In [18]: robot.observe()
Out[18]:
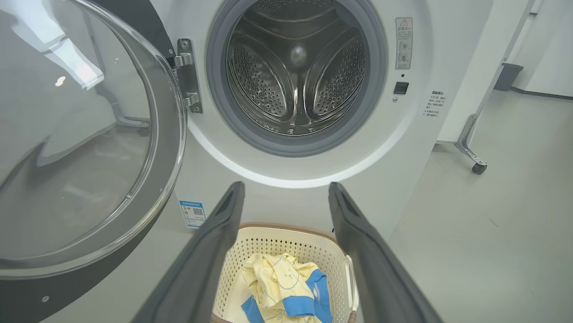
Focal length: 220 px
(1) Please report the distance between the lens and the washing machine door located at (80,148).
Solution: ~25.8 cm
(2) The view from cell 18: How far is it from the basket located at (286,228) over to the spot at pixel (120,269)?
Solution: ~44.2 cm
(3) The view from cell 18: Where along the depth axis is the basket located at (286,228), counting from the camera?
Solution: ~52.9 cm
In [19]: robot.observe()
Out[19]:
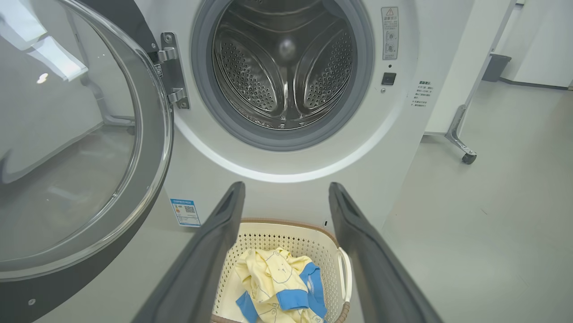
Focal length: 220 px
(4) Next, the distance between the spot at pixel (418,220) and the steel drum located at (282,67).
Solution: ~66.1 cm
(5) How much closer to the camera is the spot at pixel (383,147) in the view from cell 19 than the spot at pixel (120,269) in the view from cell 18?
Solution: 10.5 cm
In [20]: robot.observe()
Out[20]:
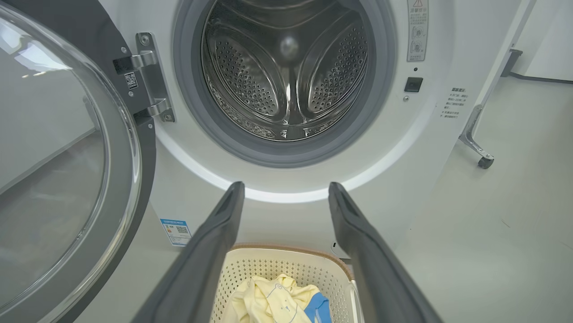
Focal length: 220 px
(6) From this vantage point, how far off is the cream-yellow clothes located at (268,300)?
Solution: ~37.7 cm
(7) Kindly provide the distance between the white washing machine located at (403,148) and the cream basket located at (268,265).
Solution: ~36.1 cm
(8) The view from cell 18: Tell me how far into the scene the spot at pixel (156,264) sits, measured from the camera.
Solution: ~57.0 cm
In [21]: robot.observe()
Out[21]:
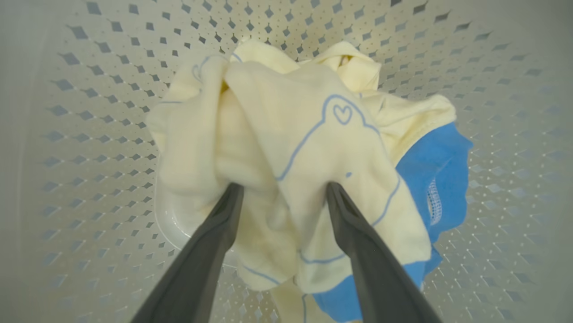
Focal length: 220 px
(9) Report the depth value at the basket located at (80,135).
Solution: ~12.7 cm
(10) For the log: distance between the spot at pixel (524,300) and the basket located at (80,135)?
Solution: ~26.1 cm
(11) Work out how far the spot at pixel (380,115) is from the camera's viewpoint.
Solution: ~12.3 cm
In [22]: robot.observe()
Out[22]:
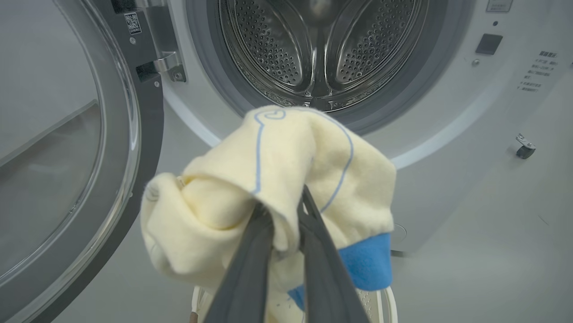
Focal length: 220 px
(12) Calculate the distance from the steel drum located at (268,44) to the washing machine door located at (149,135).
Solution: ~38.4 cm
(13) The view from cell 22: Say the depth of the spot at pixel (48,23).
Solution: ~16.2 cm
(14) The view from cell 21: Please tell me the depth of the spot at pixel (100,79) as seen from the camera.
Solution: ~12.3 cm
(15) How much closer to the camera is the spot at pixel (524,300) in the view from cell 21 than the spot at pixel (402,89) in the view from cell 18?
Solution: 28.7 cm
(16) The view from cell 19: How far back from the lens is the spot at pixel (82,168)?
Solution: ~27.4 cm
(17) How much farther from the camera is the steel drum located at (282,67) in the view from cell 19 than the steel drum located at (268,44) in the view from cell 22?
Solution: 14.1 cm
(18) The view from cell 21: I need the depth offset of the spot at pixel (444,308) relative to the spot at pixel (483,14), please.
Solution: ~5.0 cm
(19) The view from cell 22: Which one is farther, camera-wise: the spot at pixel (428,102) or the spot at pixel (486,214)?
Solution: the spot at pixel (486,214)
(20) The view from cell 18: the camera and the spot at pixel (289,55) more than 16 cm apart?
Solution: yes
